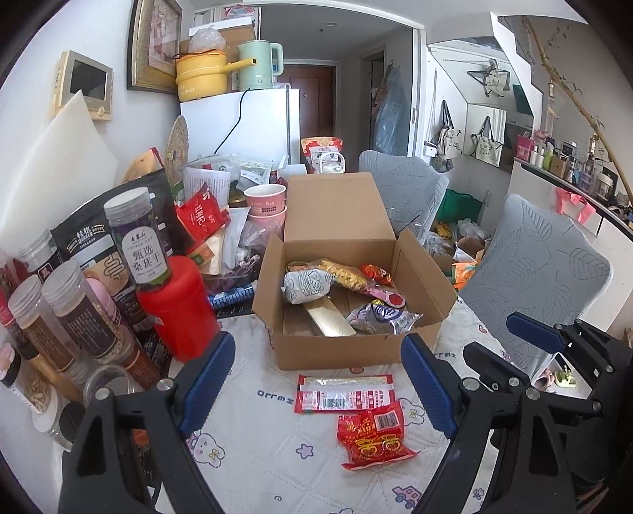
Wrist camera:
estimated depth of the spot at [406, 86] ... 151.6 cm
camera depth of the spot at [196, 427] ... 6.2 cm
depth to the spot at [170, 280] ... 26.9 cm
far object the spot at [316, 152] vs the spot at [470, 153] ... The spot at [470, 153]
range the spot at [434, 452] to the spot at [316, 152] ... 96.0 cm
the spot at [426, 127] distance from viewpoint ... 160.6 cm
